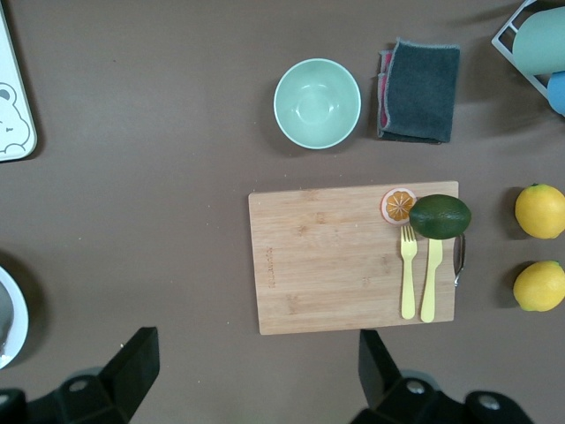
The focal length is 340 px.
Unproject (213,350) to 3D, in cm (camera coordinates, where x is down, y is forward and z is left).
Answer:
(23.6, 58.9, 12.4)

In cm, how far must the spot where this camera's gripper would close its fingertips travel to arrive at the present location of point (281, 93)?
38.7

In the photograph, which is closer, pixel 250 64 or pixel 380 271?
pixel 250 64

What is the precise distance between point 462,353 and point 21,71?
2.776 ft

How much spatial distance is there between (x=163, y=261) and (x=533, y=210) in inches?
22.96

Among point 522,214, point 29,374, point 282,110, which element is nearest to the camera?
point 282,110

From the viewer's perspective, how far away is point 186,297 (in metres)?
0.571

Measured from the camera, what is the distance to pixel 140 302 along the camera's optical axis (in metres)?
0.571

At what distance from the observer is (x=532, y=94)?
1.716 feet

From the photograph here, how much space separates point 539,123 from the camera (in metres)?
0.531

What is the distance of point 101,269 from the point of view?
1.838 feet

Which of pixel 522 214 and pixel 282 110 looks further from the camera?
pixel 522 214

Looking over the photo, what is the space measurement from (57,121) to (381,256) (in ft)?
1.797

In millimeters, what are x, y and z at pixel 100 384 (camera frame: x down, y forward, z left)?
(56, 111, 60)

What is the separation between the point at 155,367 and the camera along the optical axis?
14.7cm

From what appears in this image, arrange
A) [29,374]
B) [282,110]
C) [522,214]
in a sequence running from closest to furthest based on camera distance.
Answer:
[282,110]
[522,214]
[29,374]

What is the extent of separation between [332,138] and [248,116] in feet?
0.440

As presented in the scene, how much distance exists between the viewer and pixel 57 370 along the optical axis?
0.590m

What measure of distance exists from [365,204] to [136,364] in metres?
0.454

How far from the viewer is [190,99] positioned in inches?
20.32

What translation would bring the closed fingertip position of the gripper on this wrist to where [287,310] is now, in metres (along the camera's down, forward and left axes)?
(0.101, 0.403, -0.015)

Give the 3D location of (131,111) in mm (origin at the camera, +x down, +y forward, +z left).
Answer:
(-155, 517, 234)

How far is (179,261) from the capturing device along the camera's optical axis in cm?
56.0

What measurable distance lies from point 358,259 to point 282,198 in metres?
0.158

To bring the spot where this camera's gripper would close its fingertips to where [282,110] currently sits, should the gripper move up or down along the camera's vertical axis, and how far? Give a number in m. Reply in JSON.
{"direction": "up", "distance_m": 0.207}

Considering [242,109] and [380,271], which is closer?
[242,109]

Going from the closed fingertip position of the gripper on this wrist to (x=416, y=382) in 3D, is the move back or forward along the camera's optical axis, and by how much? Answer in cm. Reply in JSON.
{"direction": "back", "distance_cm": 5.8}
